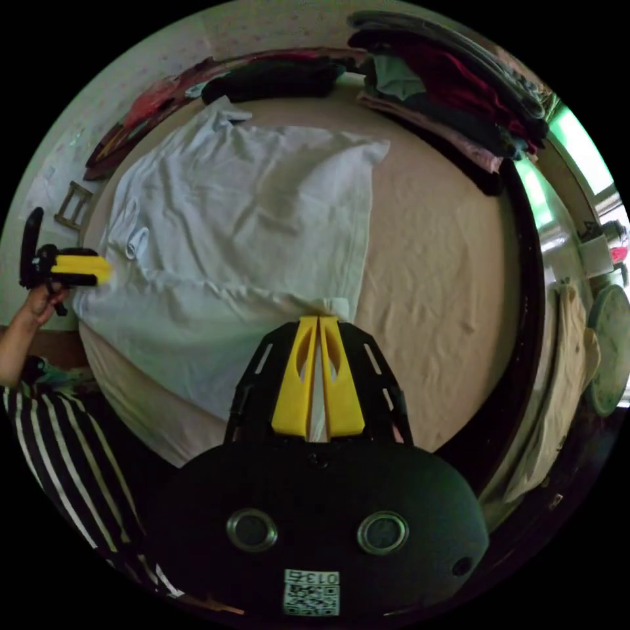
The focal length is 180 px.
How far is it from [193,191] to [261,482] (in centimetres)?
31.9

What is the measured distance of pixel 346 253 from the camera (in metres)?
0.180

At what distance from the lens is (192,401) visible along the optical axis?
0.177m

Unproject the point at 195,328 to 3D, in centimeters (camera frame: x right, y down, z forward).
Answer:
(-13.3, 0.9, 17.8)

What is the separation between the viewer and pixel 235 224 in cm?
18.4

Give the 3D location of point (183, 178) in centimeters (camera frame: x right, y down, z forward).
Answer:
(-21.1, -22.4, 19.4)

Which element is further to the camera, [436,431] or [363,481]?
[436,431]

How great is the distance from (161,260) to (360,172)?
0.282 m

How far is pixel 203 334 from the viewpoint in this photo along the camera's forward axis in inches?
6.99

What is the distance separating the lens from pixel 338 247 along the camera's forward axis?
180 mm

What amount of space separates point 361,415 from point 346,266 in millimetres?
148

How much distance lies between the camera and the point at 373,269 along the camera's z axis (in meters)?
0.179

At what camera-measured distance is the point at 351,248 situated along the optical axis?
0.180 meters

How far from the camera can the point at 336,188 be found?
0.595 feet

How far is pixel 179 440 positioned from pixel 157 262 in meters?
0.240

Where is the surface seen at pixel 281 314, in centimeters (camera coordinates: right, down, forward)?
(-3.3, -0.5, 17.4)

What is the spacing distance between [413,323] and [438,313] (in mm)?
35

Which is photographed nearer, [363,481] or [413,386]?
[363,481]

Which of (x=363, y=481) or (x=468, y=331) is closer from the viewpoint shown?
(x=363, y=481)

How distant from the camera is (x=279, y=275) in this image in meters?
0.177

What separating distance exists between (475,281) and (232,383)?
0.309m
